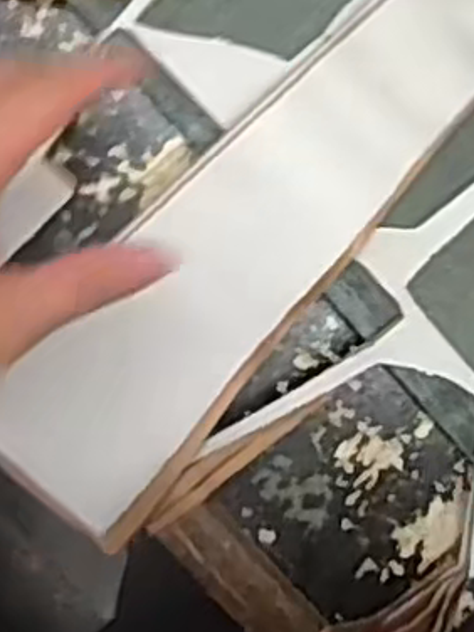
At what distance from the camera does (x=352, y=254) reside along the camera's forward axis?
49.9cm

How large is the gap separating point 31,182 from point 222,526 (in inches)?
7.48

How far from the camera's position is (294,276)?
1.648ft

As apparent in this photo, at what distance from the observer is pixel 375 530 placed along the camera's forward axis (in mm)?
560

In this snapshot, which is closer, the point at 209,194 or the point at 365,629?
the point at 209,194

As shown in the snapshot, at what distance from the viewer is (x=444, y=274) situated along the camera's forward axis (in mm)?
516

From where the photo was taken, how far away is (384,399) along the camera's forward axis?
55.0 cm

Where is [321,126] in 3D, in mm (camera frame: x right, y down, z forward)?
(39, -88, 487)

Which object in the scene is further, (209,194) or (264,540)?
(264,540)

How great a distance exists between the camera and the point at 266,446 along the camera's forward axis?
529 millimetres

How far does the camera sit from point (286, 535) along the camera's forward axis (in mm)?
558

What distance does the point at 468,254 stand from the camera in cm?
51.6

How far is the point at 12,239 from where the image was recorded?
0.50 meters

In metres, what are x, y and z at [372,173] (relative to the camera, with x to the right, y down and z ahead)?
(0.063, -0.066, 0.490)

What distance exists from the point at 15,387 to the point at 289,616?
17.1 centimetres

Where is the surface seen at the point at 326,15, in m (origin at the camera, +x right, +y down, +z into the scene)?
(0.043, -0.145, 0.501)

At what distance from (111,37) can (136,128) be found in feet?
0.16

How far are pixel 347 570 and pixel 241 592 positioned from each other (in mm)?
61

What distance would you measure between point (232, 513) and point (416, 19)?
0.26m

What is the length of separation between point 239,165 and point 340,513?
0.622 ft
